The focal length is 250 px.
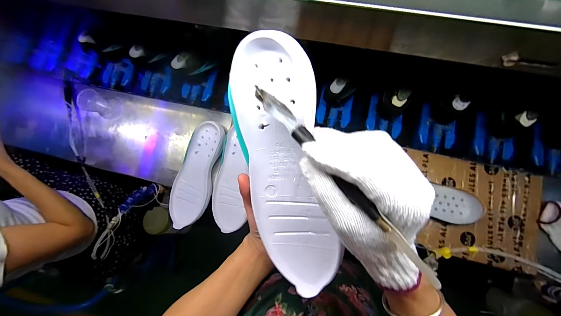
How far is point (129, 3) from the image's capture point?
2.579 ft

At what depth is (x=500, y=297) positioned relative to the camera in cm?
62.5

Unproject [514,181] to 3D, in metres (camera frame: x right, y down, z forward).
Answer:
(0.538, 0.054, 0.568)

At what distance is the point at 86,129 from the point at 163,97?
0.233m

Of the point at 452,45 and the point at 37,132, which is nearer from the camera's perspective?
the point at 452,45

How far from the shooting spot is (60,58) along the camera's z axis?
0.836 metres

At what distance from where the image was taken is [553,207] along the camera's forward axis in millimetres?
531

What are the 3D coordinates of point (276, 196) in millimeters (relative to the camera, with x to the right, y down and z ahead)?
(-5, 46, 298)

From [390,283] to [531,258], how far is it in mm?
553

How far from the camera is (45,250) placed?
52.6 centimetres

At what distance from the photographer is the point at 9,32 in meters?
0.817

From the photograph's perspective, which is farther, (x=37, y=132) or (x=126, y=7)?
(x=37, y=132)

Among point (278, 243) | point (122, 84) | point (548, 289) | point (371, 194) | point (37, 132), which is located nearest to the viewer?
point (371, 194)

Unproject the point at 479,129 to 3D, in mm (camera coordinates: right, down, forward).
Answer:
(512, -74, 634)

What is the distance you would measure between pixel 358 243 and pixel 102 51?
0.862 m

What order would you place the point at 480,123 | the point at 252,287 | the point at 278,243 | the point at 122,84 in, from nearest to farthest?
the point at 278,243
the point at 252,287
the point at 480,123
the point at 122,84

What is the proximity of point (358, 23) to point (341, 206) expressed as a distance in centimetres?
62.9

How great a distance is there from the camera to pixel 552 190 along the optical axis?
0.652 m

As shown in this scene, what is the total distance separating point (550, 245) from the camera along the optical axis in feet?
1.756

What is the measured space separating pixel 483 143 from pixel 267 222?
0.627 m

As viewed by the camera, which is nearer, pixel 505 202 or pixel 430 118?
pixel 505 202

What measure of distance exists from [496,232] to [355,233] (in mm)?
573

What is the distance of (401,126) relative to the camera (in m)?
0.667
